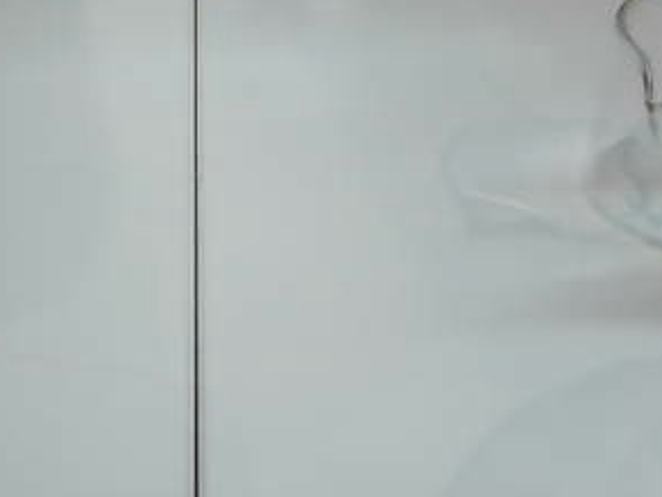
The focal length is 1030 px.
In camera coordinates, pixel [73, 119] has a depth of 342 millimeters.
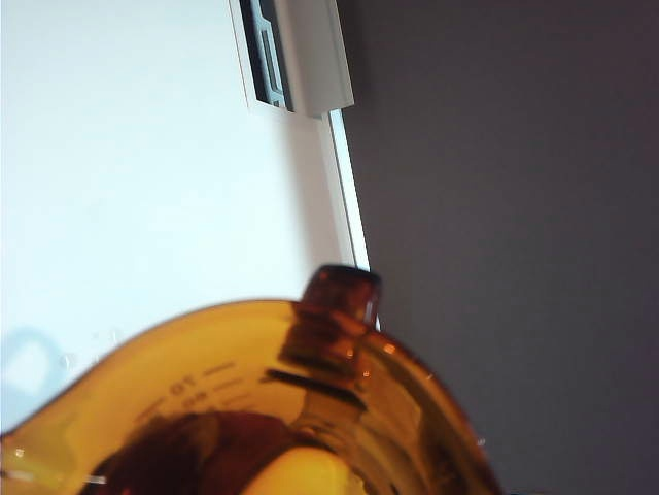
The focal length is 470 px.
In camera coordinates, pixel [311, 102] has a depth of 512 millimeters.
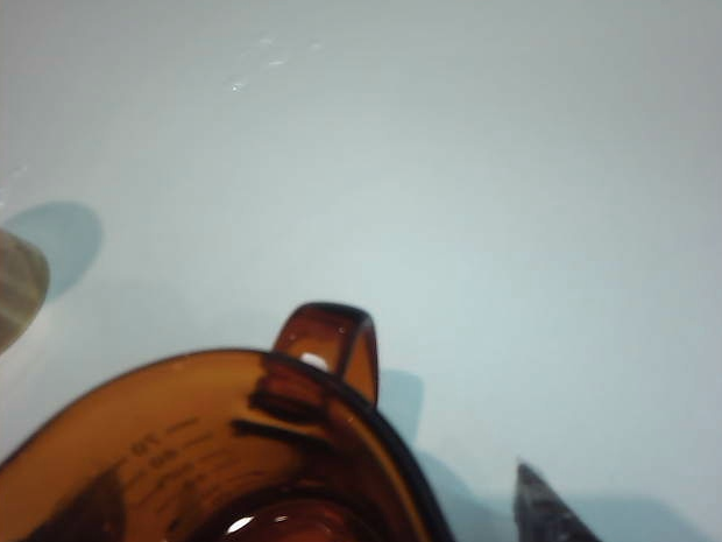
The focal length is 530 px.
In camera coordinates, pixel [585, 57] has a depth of 198 millimeters.
